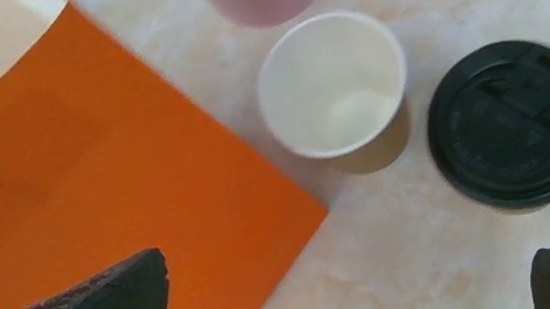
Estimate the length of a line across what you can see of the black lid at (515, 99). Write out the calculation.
Actual size ≈ 8.5 cm
Edge pixels: (515, 41), (515, 207)
Apparent size = 207 - 41 = 166 px
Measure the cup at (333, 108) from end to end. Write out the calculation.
Actual size ≈ 9.1 cm
Edge pixels: (329, 13), (336, 163)
Apparent size = sqrt((336 - 329)^2 + (163 - 13)^2) = 150 px
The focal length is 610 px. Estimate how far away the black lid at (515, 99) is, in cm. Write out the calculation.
Depth = focal length * actual size / apparent size = 610 * 8.5 / 166 = 31.2 cm
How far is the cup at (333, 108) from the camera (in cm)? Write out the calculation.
Depth = focal length * actual size / apparent size = 610 * 9.1 / 150 = 37.0 cm
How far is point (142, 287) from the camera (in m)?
0.130
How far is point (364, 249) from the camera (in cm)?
41.0
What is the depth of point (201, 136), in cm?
28.3
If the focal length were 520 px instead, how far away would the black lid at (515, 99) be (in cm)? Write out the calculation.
Depth = focal length * actual size / apparent size = 520 * 8.5 / 166 = 26.6 cm
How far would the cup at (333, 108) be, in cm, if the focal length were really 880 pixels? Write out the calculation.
Depth = focal length * actual size / apparent size = 880 * 9.1 / 150 = 53.4 cm
